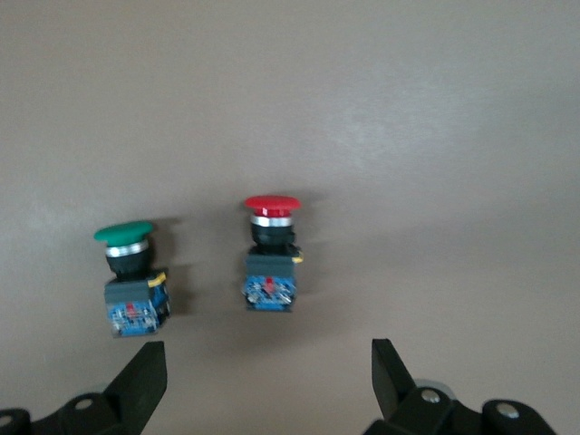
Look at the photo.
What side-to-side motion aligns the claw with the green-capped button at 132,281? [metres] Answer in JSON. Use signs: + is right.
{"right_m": -0.10}
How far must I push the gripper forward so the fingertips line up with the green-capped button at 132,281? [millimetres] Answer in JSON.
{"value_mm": 87}
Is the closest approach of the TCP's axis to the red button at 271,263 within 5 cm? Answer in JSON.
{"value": true}
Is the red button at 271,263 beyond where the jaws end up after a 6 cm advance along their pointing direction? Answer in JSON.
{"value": true}
